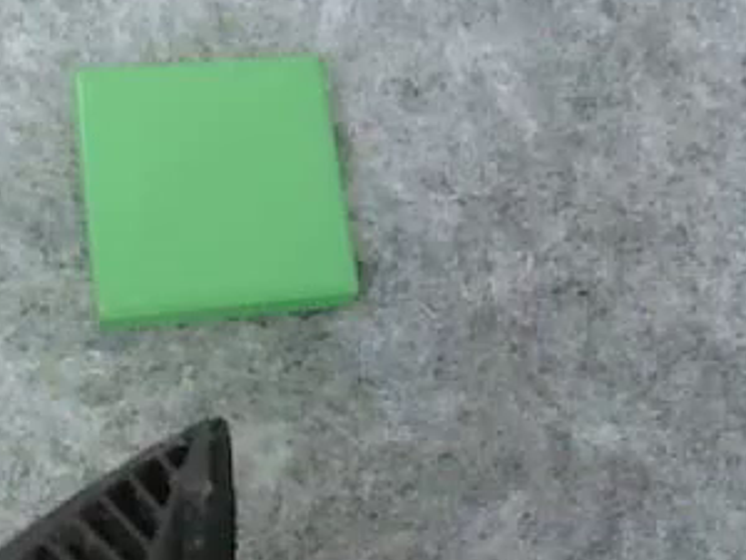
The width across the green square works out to 3.6 cm.
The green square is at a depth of 15.6 cm.
